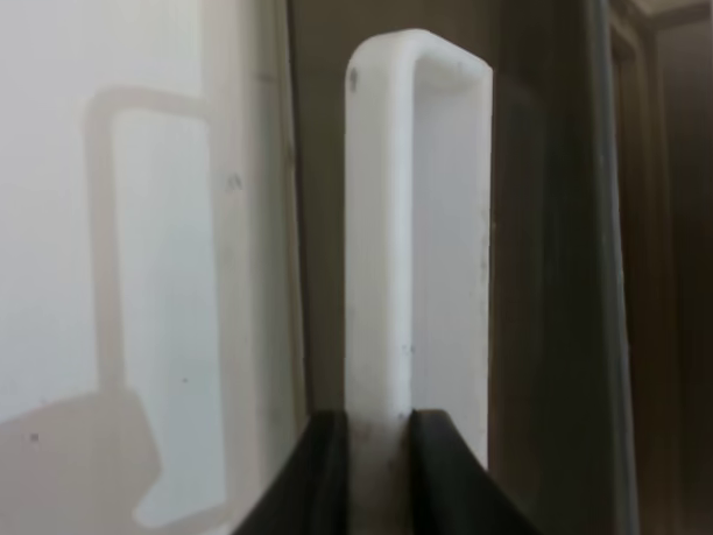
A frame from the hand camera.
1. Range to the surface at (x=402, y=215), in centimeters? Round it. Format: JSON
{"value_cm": 11}
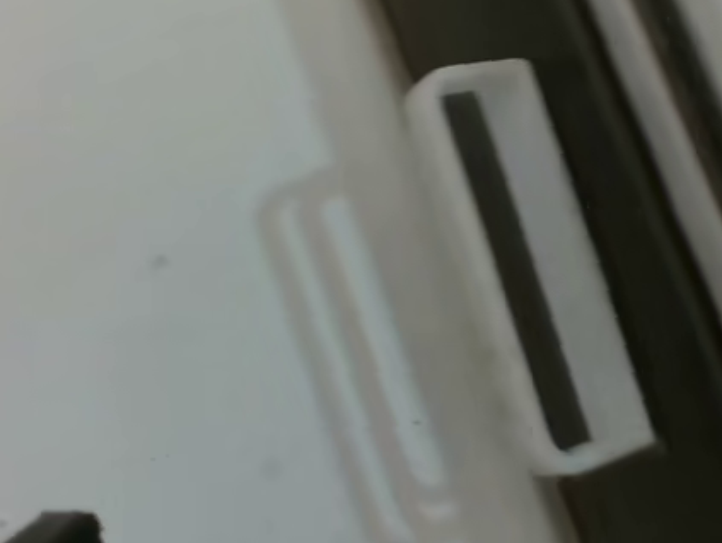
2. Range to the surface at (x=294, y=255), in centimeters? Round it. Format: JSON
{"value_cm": 30}
